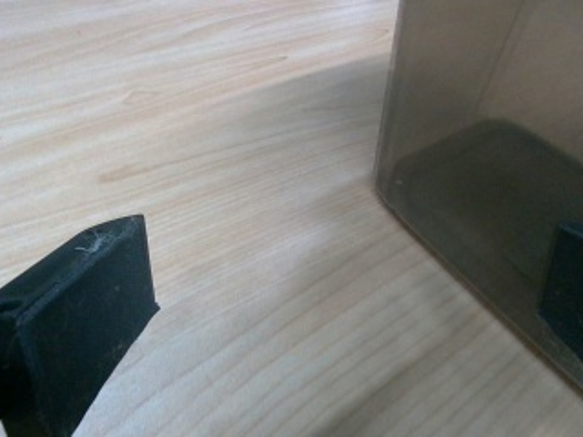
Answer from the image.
- Camera-to-point <219, 399> range? Use inches. A rough figure will do.
- Its depth is about 5 inches.
- Please tell me whether point <529, 48> or point <562, 235> is farther from the camera.
- Point <529, 48>, I'd say.
- Is the camera closer to point <460, 201> than to point <525, 128>? Return a boolean.
- False
- How far does point <423, 304> sit from point <219, 399>? Use inches. A rough figure will do.
- Around 3 inches, point to point.
